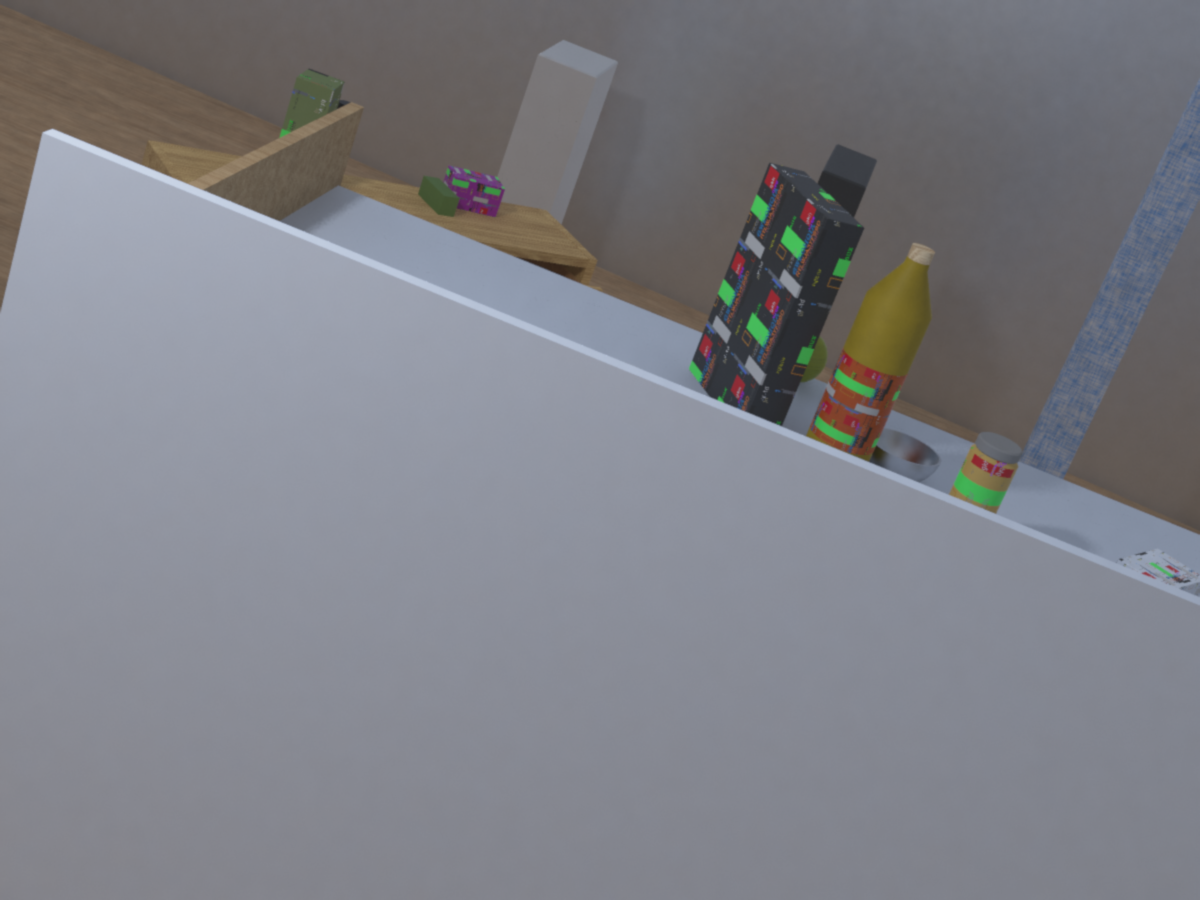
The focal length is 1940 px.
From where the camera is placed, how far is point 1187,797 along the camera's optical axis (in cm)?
181.0

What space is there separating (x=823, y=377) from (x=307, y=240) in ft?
12.964

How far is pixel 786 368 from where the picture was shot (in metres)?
2.468

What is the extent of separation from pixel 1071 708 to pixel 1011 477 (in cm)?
63.7

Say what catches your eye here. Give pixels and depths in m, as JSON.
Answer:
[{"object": "jar", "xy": [987, 471], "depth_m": 2.390}, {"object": "bowl", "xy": [905, 455], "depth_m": 2.586}]

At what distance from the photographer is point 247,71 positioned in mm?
6024

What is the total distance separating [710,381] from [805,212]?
0.285 m

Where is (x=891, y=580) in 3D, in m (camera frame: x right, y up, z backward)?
(0.271, -0.121, -1.800)

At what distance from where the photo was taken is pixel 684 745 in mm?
1903

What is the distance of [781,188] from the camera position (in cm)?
250.1

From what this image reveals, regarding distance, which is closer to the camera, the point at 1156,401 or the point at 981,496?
the point at 981,496

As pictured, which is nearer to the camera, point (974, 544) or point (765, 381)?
point (974, 544)

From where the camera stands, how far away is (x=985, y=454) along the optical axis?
94.14 inches

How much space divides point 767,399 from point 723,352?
123mm

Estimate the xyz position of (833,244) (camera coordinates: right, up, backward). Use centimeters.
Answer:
(28.9, 25.5, -240.0)

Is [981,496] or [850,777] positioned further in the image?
[981,496]

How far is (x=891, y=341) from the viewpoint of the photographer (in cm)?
240.1

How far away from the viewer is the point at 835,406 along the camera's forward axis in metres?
2.452
